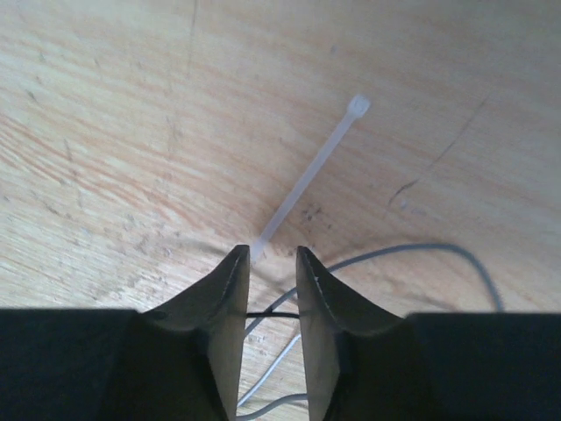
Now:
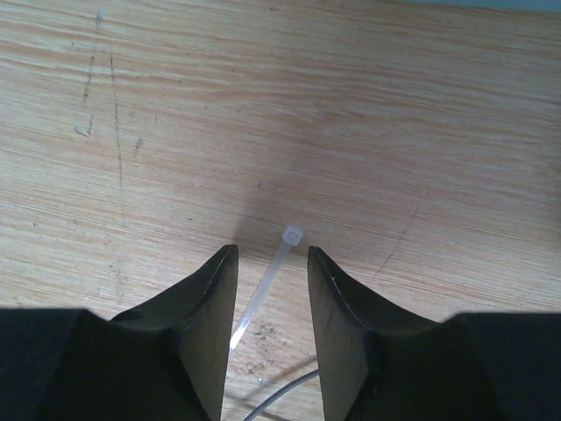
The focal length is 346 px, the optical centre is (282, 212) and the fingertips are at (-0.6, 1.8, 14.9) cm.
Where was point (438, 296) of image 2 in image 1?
[493, 195]
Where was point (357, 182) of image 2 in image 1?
[430, 59]
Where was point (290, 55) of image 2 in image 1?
out of view
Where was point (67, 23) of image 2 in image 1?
out of view
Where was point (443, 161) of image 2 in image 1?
[522, 46]
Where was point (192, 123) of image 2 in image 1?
out of view
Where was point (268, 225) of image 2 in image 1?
[335, 93]
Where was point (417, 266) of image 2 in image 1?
[477, 159]
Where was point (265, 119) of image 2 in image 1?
out of view
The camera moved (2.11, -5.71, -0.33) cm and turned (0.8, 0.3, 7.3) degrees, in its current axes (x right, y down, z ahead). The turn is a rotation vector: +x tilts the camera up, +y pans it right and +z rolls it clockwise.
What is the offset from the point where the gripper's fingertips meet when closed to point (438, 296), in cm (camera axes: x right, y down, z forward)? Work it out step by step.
Match in image 1: (493, 195)
Lens distortion: small
Without the rotation = (493, 195) rotated by (-0.8, -0.3, -7.3) degrees = (487, 173)
Disparity in y = 173 − 296 = -123 px
Pixels from centre = 173 − 212 = -39 px
Depth = (focal length × move down − pixels from centre × move ahead) ÷ disparity = (346 × (-5.71) − (-39) × (-0.33)) ÷ (-123) = (-1975.66 − 12.87) ÷ (-123) = -1988.53 ÷ (-123) = 16.2 cm
Right of the camera = (x − centre x) × depth ÷ focal length = (438 − 282) × 16.2 ÷ 346 = 7.3 cm
Down from the camera = (y − centre y) × depth ÷ focal length = (296 − 212) × 16.2 ÷ 346 = 3.9 cm
From the fingertips = (right, down, depth) − fingertips = (7.3, 3.9, 16.2) − (-0.6, 1.8, 14.9) = (7.9, 2.1, 1.3) cm
Between the fingers? no
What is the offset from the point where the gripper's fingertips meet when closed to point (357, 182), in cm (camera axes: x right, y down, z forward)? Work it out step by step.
Match in image 1: (430, 59)
Lens distortion: small
Without the rotation = (430, 59) rotated by (-0.8, -0.3, -7.3) degrees = (407, 48)
Disparity in y = 48 − 182 = -134 px
Pixels from centre = 48 − 212 = -164 px
Depth = (focal length × move down − pixels from centre × move ahead) ÷ disparity = (346 × (-5.71) − (-164) × (-0.33)) ÷ (-134) = (-1975.66 − 54.12) ÷ (-134) = -2029.78 ÷ (-134) = 15.1 cm
Right of the camera = (x − centre x) × depth ÷ focal length = (357 − 282) × 15.1 ÷ 346 = 3.3 cm
Down from the camera = (y − centre y) × depth ÷ focal length = (182 − 212) × 15.1 ÷ 346 = -1.3 cm
From the fingertips = (right, down, depth) − fingertips = (3.3, -1.3, 15.1) − (-0.6, 1.8, 14.9) = (3.9, -3.1, 0.2) cm
Between the fingers? no
